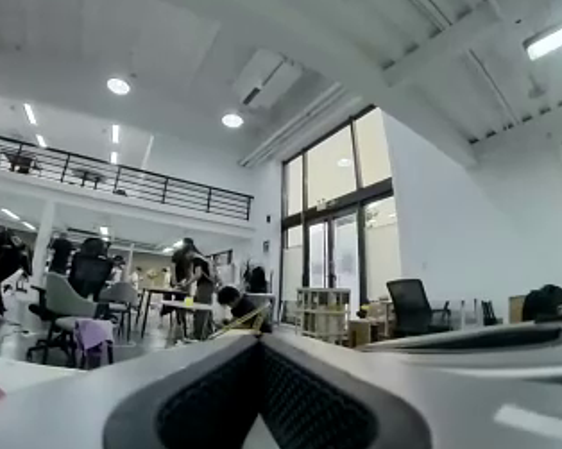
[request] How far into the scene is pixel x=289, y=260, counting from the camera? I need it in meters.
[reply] It's roughly 6.64 m from the lens.
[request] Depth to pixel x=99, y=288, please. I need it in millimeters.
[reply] Around 2130 mm.
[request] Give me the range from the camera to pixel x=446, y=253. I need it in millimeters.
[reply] I'd estimate 3331 mm.
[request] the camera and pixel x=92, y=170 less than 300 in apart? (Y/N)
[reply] Y.
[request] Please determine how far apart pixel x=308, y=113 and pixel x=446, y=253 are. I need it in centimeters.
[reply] Just about 420 cm.
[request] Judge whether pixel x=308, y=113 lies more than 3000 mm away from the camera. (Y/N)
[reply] Y.
